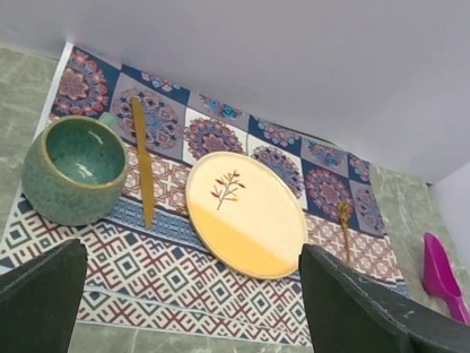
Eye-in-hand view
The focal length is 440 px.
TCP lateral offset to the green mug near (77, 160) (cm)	left by 16
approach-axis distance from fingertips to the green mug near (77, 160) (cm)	29
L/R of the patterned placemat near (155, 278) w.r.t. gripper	left
